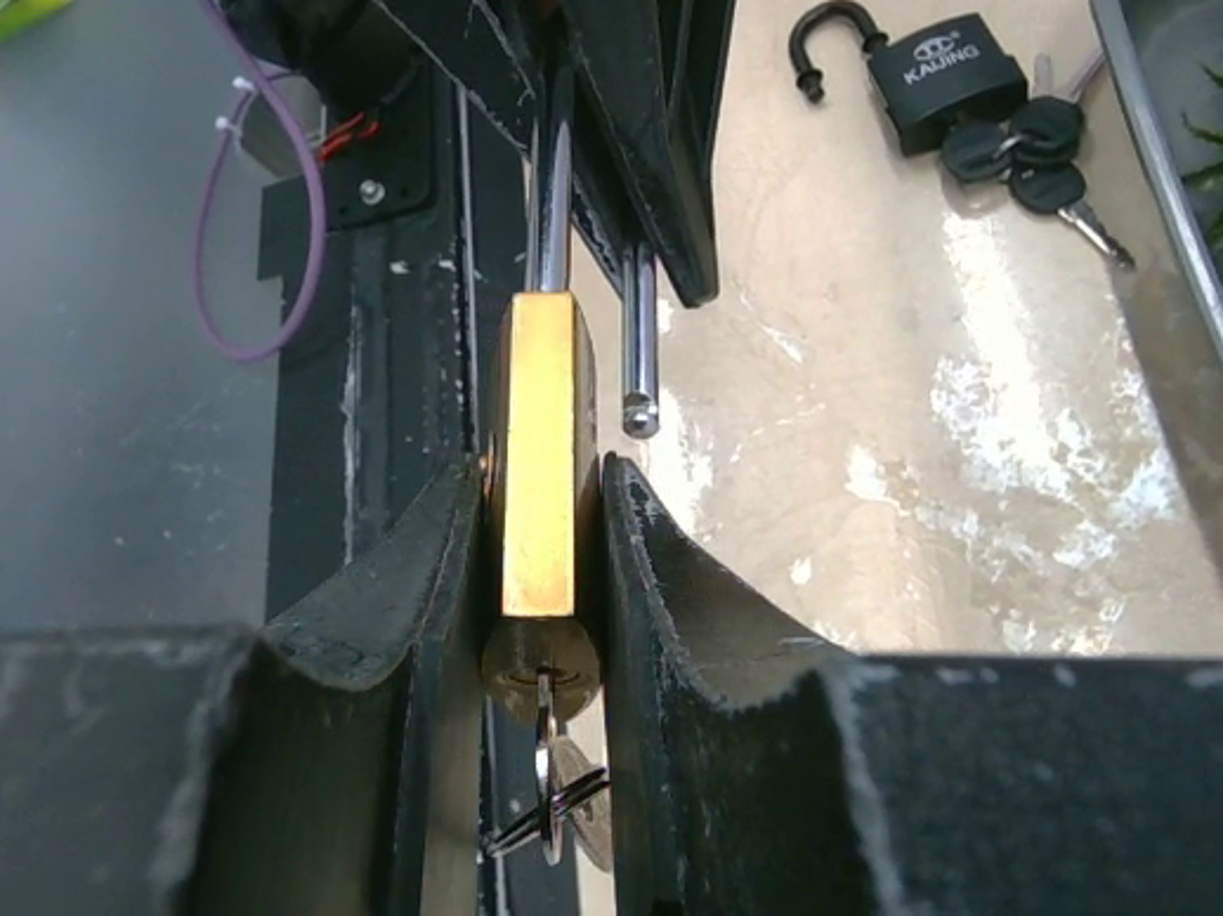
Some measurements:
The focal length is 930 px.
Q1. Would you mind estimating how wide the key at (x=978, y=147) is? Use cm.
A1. 2.8 cm

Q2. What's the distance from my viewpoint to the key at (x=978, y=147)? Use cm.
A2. 39.7 cm

